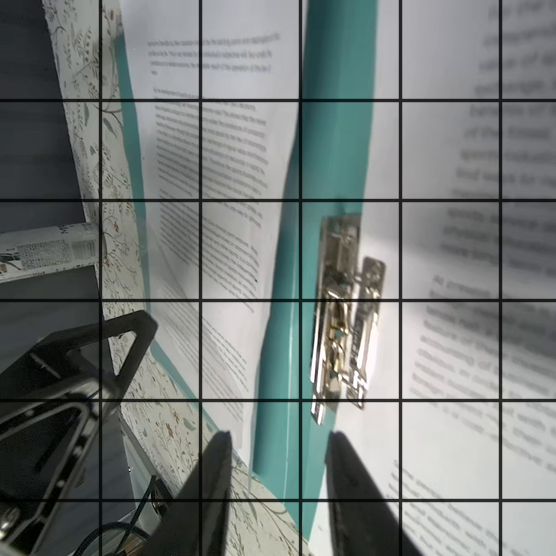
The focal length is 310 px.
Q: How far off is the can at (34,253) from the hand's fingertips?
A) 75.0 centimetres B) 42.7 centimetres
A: B) 42.7 centimetres
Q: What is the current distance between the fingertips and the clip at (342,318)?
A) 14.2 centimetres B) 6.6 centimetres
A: B) 6.6 centimetres
